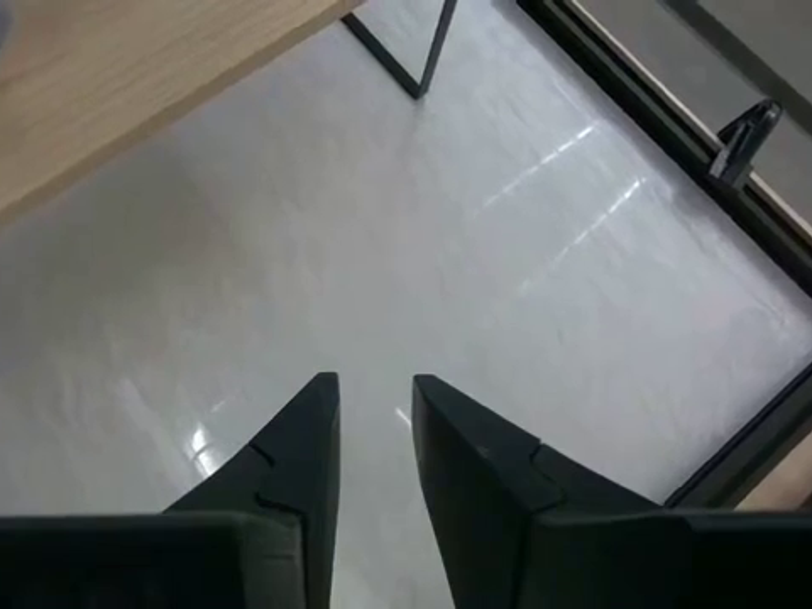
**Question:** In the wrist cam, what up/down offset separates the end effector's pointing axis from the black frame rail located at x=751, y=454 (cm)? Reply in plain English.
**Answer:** Moving 15.4 centimetres down aligns it.

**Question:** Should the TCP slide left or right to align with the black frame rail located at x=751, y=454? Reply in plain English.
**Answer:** Right, judging by the image.

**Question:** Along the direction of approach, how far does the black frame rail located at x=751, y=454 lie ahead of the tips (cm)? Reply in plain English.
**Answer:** I'd say 19.3 centimetres.

